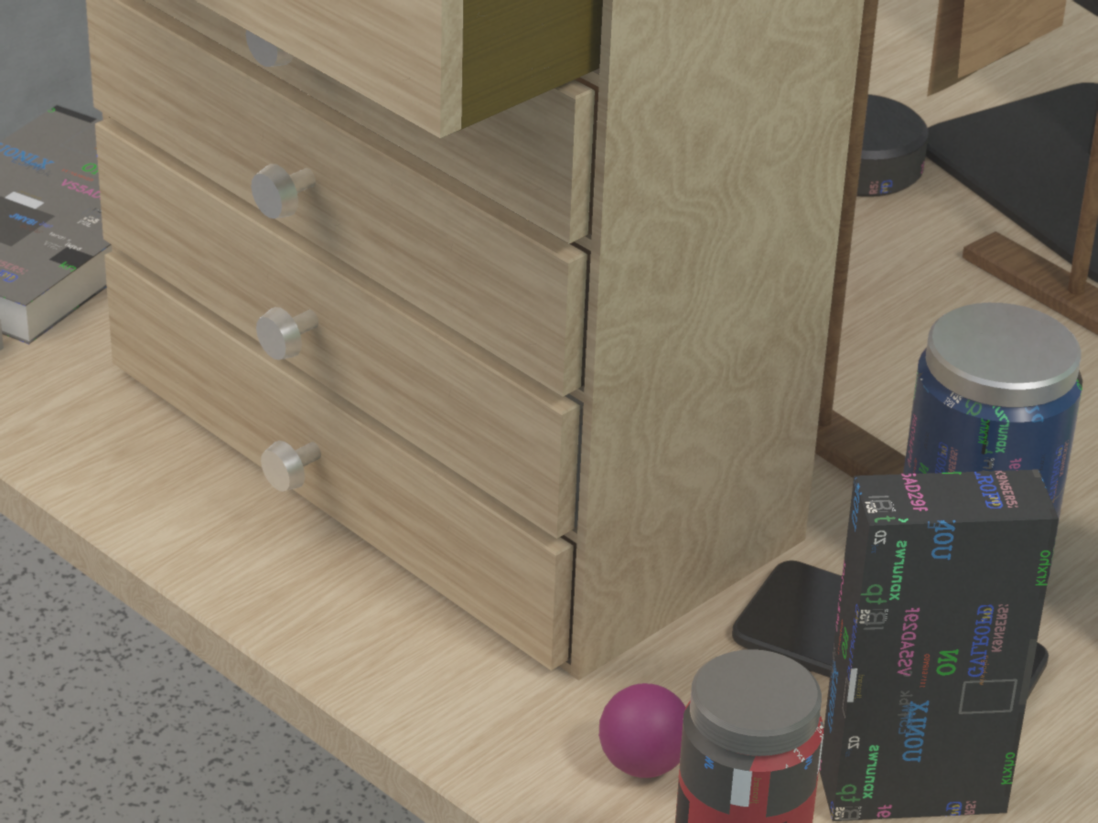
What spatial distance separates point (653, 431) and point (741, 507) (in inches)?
4.42

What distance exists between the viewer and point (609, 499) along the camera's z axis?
4.479 ft

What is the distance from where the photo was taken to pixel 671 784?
53.49 inches

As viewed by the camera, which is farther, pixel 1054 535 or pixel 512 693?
pixel 512 693

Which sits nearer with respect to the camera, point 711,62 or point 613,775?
point 711,62

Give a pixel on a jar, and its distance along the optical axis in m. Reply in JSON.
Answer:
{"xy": [750, 742], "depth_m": 1.179}

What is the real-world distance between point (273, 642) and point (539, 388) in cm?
21.6

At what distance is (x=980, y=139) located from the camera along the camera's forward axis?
6.128 feet

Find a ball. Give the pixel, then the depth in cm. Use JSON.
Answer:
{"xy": [642, 730], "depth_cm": 133.3}

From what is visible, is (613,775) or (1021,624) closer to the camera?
(1021,624)

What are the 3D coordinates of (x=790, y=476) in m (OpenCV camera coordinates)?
(0.129, 0.035, 1.479)

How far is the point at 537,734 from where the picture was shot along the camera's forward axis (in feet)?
4.54

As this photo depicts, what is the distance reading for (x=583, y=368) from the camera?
4.326 ft

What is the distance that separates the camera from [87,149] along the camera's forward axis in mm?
1783

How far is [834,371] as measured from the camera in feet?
5.14

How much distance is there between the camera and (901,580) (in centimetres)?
125.5

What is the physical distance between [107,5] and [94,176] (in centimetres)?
29.6

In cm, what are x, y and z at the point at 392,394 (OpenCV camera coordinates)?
(-8.1, -0.9, 142.0)

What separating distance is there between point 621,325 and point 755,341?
0.11 metres
